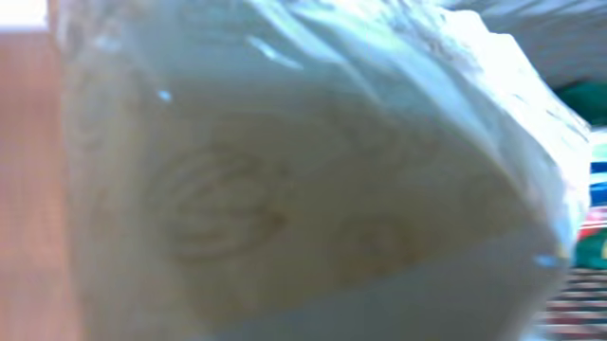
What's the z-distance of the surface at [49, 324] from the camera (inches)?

The camera is 15.6 inches from the surface at [49, 324].

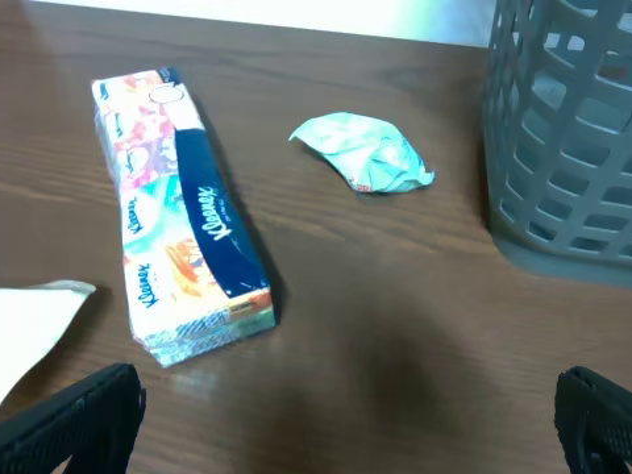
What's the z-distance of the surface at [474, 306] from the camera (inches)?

The camera is 11.4 inches from the surface at [474, 306].

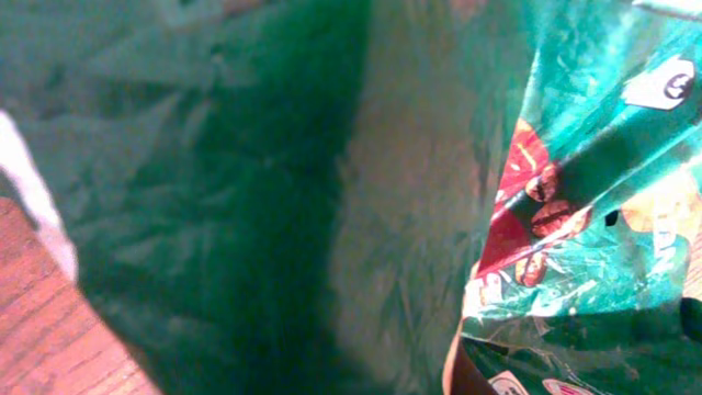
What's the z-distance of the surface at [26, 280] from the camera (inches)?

The camera is 4.5 inches from the surface at [26, 280].

